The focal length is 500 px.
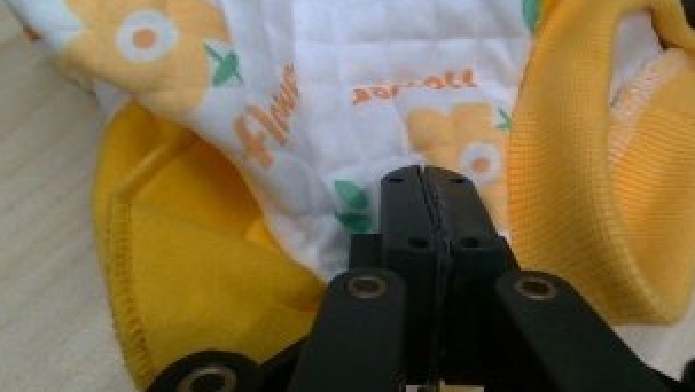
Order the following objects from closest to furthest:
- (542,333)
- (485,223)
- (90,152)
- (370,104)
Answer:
(542,333)
(485,223)
(370,104)
(90,152)

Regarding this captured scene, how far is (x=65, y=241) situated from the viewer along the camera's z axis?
116mm

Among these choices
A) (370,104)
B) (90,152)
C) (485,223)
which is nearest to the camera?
(485,223)

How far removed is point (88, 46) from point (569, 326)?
80 millimetres

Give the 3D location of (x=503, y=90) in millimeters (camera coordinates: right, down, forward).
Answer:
(34, -23, 106)

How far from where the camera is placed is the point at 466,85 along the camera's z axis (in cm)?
10.4

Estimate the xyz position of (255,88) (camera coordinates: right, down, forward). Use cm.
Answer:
(-1.6, -1.9, 8.8)

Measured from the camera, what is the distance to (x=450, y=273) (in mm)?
77

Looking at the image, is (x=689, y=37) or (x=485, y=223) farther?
(x=689, y=37)

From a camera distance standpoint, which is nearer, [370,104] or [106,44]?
[106,44]

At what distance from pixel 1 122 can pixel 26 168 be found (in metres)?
0.016

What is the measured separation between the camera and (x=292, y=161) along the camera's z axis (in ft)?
0.296

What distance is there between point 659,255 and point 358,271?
0.063m

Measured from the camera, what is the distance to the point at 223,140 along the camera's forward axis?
84 millimetres

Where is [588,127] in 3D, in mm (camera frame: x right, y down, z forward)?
(45, -13, 89)

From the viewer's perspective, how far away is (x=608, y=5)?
0.108m

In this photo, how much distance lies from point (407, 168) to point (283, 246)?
0.094 ft

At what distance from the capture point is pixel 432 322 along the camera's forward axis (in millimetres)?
78

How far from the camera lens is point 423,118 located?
10.1cm

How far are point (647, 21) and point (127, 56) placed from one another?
0.418ft

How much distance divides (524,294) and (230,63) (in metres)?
0.060

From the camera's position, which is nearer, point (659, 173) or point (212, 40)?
point (212, 40)

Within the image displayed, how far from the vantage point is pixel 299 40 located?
0.101 m
